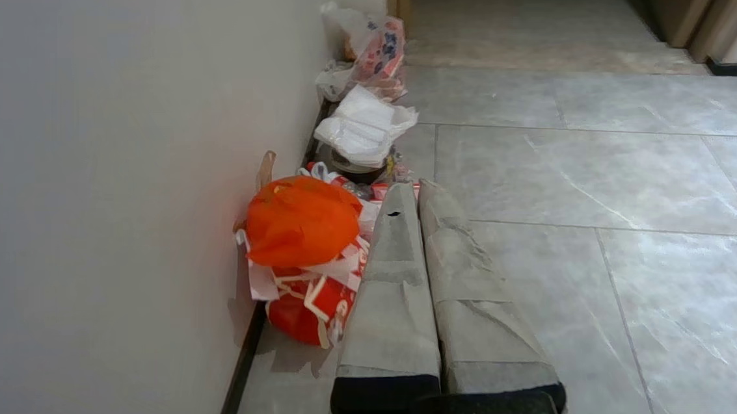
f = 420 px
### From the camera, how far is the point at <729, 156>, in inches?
Roughly 47.1 in.

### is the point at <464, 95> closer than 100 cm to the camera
No.

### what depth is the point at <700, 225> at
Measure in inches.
Roughly 40.5 in.

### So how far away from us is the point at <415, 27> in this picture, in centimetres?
Roughly 184.6 cm.

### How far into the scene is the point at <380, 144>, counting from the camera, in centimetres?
Roughly 110.0 cm.

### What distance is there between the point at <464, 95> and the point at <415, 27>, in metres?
Roughly 0.558 m.

